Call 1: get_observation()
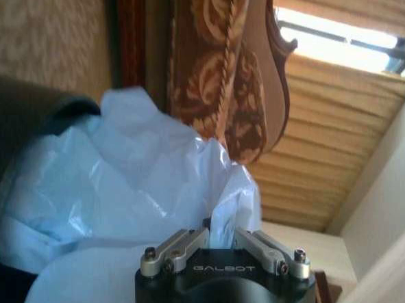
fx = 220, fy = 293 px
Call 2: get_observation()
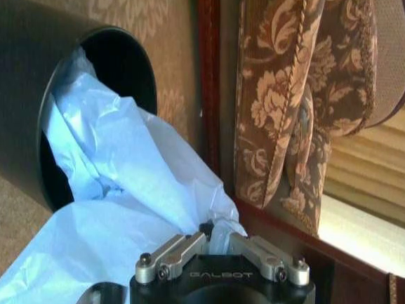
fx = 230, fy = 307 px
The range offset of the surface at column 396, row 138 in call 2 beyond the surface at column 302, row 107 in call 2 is 1.14 m.
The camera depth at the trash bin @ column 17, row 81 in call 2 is 0.25 m.
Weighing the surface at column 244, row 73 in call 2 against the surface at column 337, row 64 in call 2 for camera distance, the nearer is the surface at column 244, row 73 in call 2.
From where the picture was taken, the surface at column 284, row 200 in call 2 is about 1.21 m away.
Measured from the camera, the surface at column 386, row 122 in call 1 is 2.35 m away.
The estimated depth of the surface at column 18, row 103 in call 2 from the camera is 0.25 m.
